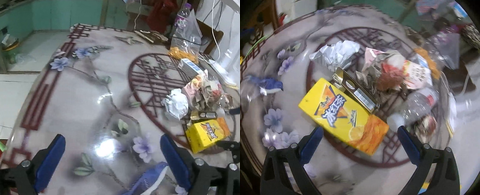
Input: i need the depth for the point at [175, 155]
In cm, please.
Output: About 8.7cm.
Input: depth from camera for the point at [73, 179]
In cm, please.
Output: About 16.6cm.
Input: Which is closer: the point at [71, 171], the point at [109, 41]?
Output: The point at [71, 171].
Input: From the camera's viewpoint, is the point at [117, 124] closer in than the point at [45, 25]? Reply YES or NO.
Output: YES.
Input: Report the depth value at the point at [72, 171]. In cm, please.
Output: About 17.4cm.
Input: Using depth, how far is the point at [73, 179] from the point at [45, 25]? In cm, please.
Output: About 282.7cm.
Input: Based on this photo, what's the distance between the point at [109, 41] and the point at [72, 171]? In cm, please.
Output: About 47.1cm.
